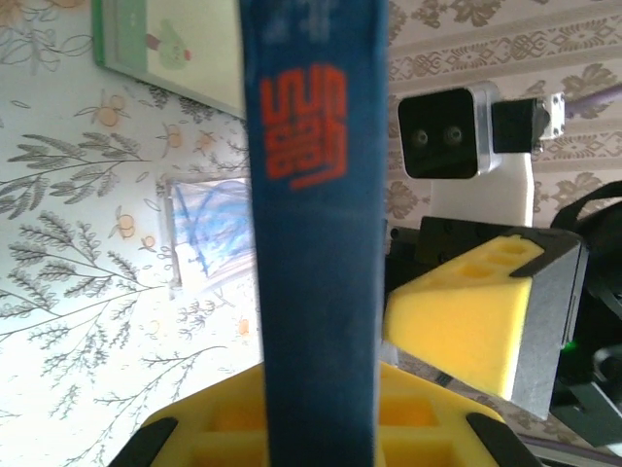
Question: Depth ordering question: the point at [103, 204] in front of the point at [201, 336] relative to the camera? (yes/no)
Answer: yes

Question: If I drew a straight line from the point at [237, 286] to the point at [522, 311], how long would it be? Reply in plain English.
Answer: 9.7 inches or so.

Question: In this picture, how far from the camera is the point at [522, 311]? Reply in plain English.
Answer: About 4.0 inches.

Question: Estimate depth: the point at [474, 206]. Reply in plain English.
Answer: 7.3 inches.

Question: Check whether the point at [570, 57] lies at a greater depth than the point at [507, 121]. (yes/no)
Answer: yes

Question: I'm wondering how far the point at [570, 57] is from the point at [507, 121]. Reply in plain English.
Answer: That's roughly 17.3 inches.

